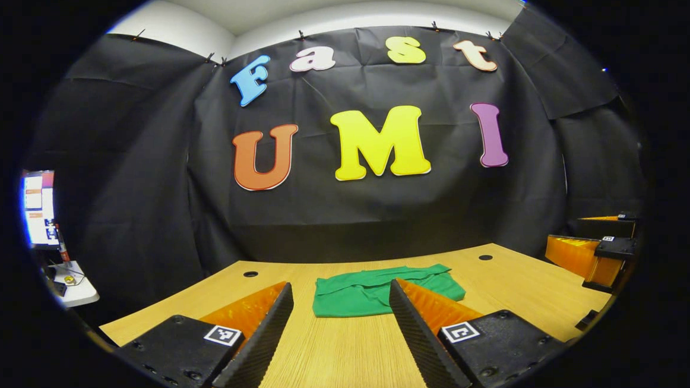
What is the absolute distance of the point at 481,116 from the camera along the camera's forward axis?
57.8 centimetres

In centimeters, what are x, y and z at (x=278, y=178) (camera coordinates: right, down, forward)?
(-26.1, -6.9, 71.5)

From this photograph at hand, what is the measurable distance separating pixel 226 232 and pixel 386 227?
0.667 meters

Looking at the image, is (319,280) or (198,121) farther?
(198,121)

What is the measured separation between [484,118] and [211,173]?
3.965ft

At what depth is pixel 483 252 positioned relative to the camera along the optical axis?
1.765 feet

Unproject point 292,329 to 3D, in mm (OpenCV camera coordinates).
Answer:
(-110, 322, 291)

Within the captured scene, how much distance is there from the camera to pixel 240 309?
0.250ft

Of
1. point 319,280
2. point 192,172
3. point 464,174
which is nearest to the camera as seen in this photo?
point 319,280

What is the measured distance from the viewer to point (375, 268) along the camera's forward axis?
23.14 inches

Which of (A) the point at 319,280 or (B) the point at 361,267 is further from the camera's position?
(B) the point at 361,267

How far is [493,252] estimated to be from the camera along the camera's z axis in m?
0.516

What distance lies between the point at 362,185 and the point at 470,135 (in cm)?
48.6

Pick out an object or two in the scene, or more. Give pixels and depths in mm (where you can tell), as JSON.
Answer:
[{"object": "green shirt", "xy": [374, 290], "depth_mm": 445}, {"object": "lit monitor", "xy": [38, 206]}, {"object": "wooden table", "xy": [351, 359]}, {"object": "small white stand", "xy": [75, 284]}]

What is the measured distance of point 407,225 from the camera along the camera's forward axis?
2.110ft

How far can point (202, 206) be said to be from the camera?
0.691 meters

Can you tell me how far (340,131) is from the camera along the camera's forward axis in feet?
2.284

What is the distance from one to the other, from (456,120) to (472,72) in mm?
391
